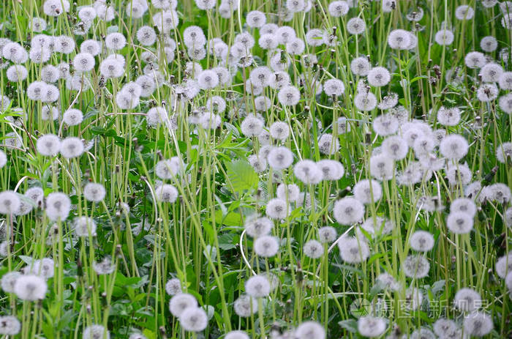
range to the green leaf located at (241, 176) (feet):
5.2
